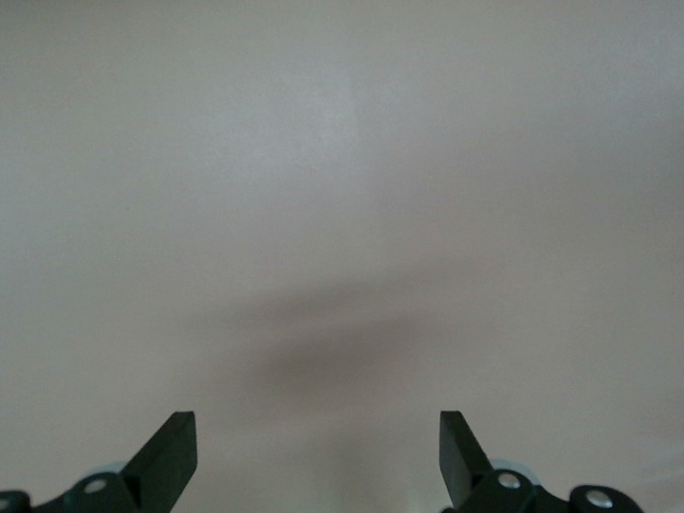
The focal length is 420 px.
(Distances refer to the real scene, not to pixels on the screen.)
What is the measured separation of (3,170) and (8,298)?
16.7cm

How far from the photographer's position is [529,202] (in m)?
0.564

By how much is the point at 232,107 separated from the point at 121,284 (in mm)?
276

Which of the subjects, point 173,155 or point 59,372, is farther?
point 59,372

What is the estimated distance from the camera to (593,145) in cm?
55.7

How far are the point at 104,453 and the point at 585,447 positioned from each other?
0.714m

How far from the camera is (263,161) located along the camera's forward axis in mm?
535

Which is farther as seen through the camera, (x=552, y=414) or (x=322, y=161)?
(x=552, y=414)

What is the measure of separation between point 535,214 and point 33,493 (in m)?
0.808

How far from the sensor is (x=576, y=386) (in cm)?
61.3

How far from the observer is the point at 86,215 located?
532 mm

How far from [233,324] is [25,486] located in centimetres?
38.1

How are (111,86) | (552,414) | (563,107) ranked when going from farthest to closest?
(552,414) > (563,107) > (111,86)

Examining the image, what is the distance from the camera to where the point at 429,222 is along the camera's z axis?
56.1 cm

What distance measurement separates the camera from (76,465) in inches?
23.05

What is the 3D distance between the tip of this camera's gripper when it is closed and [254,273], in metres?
0.411

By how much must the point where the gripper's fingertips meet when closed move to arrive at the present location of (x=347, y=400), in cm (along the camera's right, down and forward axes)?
(1.4, 13.8, 43.1)

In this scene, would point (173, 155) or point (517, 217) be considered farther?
point (517, 217)

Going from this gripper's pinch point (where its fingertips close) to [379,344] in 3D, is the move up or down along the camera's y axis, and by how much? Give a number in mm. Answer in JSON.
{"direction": "down", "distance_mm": 55}

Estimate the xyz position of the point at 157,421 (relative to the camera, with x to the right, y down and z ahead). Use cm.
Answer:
(-26.6, 22.7, 58.2)

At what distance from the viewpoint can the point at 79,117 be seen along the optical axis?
513 mm

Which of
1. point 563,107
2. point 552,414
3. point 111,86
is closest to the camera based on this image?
point 111,86

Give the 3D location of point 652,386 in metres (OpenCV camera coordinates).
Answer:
(0.465, 0.190, 0.622)

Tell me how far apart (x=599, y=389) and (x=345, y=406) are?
381 millimetres

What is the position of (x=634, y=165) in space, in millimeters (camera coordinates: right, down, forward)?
(397, -132, 564)

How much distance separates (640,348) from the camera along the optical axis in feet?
2.002

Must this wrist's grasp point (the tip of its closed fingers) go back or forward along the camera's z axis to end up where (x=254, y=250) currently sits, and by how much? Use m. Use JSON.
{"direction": "forward", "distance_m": 0.389}
